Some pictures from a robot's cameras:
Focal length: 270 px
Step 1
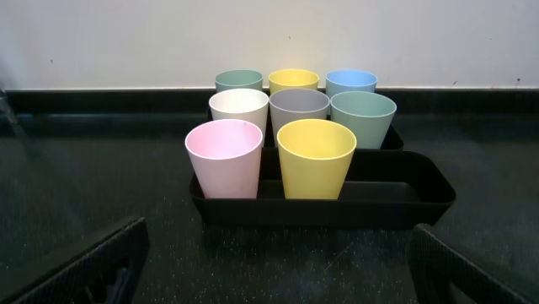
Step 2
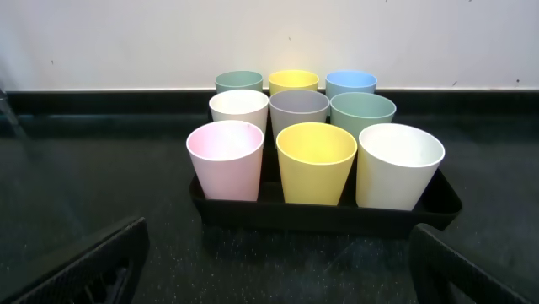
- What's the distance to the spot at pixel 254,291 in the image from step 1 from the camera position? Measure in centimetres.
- ~23.1 centimeters
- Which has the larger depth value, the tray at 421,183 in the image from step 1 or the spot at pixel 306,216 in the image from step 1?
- The tray at 421,183 in the image from step 1
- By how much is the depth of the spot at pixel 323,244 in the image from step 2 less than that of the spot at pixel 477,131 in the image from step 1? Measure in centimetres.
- 17.7 centimeters
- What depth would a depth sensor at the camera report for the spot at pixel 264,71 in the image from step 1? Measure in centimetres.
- ~50.9 centimeters
